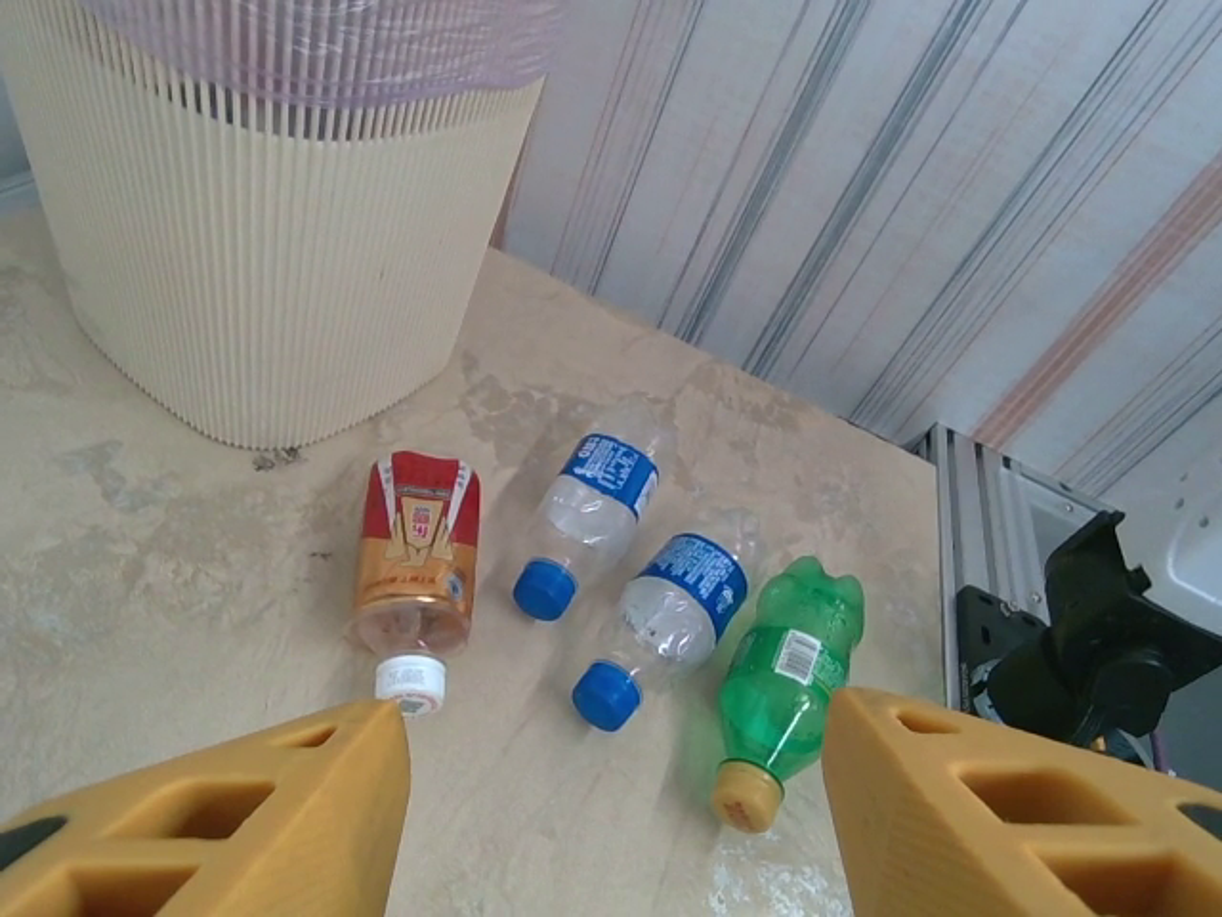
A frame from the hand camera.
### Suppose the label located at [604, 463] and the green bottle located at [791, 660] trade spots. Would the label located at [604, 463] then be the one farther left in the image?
no

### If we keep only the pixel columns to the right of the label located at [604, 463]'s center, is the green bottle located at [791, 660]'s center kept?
yes

